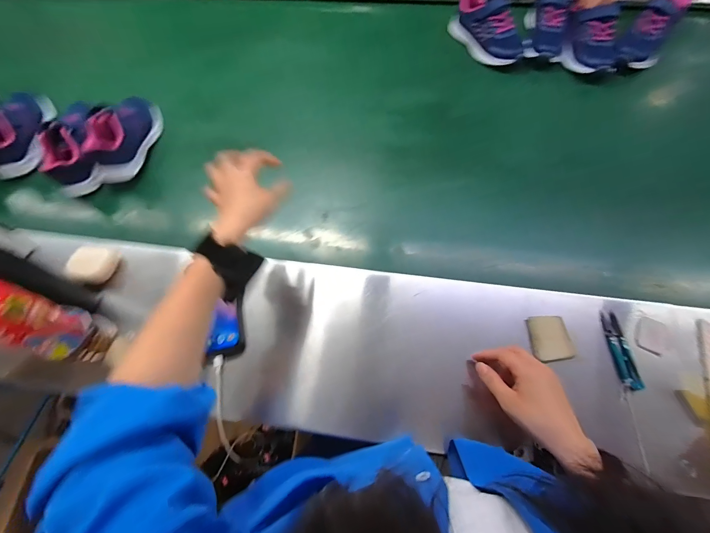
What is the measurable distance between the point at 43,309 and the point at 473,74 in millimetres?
935

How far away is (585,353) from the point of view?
0.454 metres

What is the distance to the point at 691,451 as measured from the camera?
1.297 ft

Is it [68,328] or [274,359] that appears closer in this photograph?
[68,328]

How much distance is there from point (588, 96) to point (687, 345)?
56.1 centimetres

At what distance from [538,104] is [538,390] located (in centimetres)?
68.0

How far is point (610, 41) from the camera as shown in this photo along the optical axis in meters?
0.666

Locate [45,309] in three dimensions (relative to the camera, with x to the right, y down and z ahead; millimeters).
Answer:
(-374, 52, 385)

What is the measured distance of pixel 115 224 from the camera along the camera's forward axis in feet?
2.177

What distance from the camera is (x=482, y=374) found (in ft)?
1.317

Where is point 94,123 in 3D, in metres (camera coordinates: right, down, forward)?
(-0.473, -0.260, 0.578)

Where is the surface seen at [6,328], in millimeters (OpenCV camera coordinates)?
(-378, 67, 345)

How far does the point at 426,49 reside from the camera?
2.664 ft

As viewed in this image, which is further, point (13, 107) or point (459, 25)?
point (459, 25)

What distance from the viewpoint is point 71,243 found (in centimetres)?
58.3

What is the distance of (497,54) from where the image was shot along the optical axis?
716 millimetres

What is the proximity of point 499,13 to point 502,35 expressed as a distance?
1.74 inches

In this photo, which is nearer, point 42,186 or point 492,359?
point 492,359

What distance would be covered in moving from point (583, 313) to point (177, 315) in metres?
0.532

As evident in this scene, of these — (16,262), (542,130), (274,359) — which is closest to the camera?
(16,262)

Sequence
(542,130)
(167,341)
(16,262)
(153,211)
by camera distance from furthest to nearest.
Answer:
(542,130), (153,211), (16,262), (167,341)

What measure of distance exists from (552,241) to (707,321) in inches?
18.41

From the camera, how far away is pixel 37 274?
0.433 m
